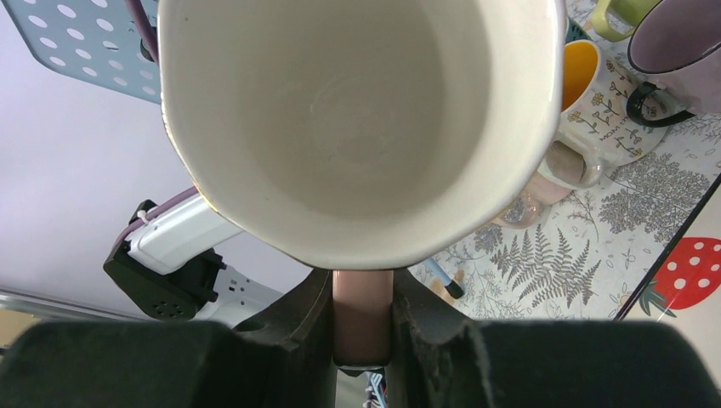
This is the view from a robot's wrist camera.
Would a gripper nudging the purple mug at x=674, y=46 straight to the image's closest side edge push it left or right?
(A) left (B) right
(B) right
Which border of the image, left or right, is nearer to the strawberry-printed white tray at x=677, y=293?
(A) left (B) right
(B) right
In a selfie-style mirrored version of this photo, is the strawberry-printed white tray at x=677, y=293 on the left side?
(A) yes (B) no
(A) yes
